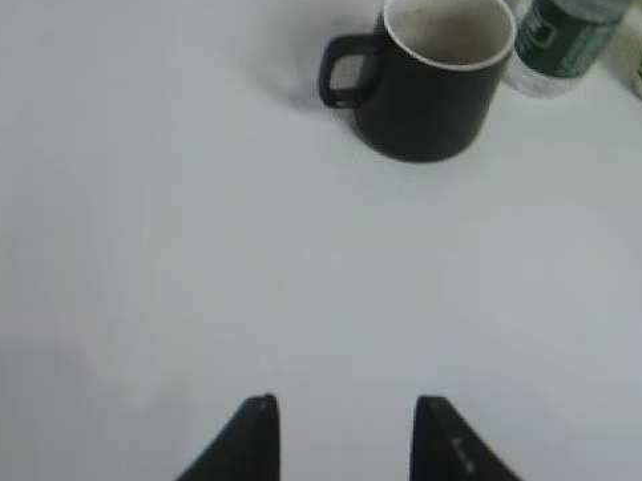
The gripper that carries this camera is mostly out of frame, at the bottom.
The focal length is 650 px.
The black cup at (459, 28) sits 37.4 centimetres from the gripper's fingertips.
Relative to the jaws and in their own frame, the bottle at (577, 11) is 14.9 centimetres right, 7.8 centimetres up and 34.4 centimetres forward.
